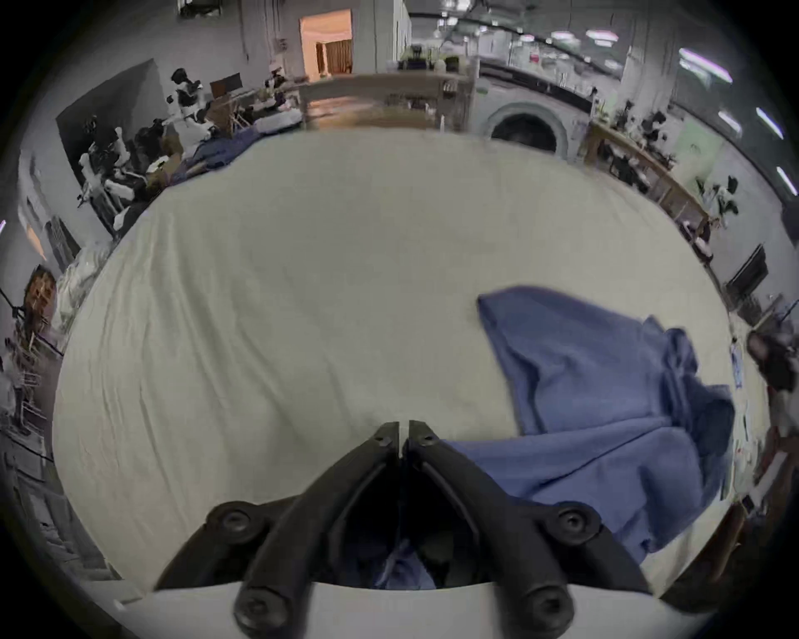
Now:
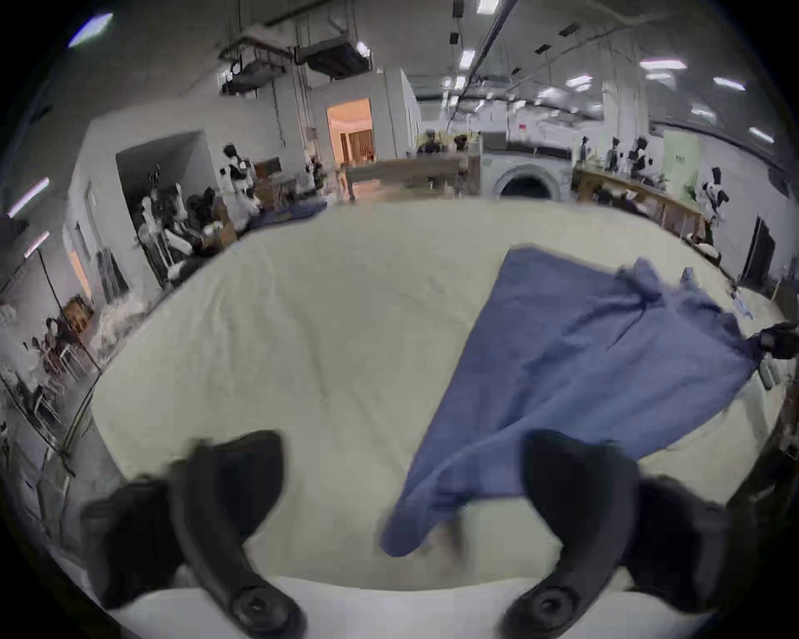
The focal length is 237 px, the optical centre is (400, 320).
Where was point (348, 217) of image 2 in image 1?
[271, 161]
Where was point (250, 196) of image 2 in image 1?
[201, 120]
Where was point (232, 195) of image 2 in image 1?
[182, 121]
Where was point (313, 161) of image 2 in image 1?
[275, 76]
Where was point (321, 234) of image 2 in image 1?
[222, 203]
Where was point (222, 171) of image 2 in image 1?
[170, 99]
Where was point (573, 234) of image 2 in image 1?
[597, 234]
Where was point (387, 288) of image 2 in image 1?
[266, 385]
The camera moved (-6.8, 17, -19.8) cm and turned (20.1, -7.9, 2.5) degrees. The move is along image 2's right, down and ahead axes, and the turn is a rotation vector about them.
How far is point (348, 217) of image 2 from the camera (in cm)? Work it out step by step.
Match in image 1: (271, 161)
Lens distortion: too large to triangulate
Estimated depth ≈ 76.5 cm
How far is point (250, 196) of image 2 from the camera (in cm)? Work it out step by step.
Match in image 1: (201, 120)
Lens distortion: too large to triangulate
Estimated depth ≈ 276.2 cm
